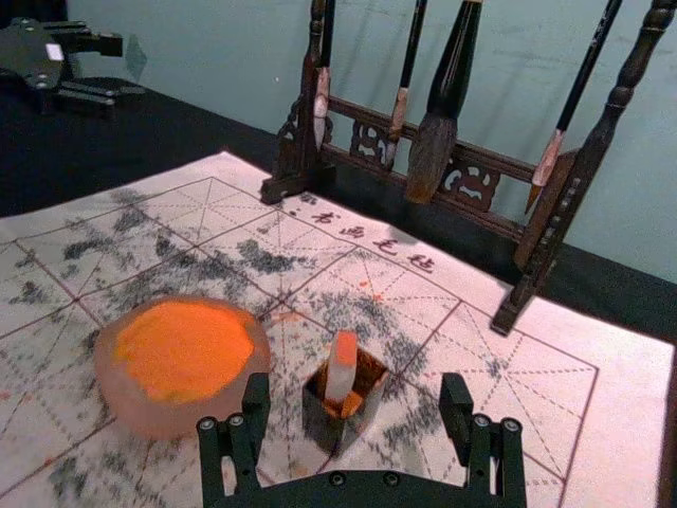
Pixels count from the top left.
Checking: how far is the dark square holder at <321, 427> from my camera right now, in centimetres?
20.4 cm.
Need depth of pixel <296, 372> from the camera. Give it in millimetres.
254 mm.
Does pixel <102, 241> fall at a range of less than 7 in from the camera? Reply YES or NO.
NO.
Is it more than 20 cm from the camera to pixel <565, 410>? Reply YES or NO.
YES.
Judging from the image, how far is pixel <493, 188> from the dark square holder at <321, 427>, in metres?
0.217 m.
